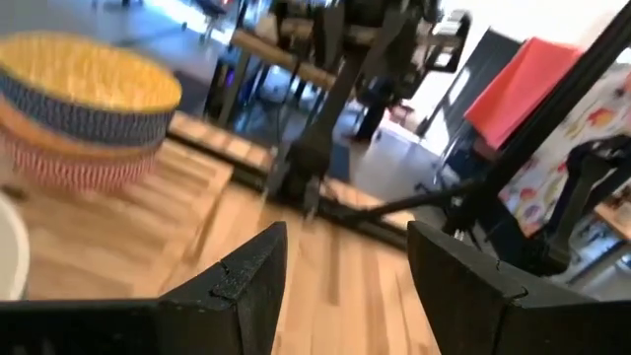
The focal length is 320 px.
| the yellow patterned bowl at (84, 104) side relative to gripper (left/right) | Left |
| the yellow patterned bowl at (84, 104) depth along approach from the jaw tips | 12 centimeters |
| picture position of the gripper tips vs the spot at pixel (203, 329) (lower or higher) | Higher |
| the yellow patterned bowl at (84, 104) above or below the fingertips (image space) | Above |
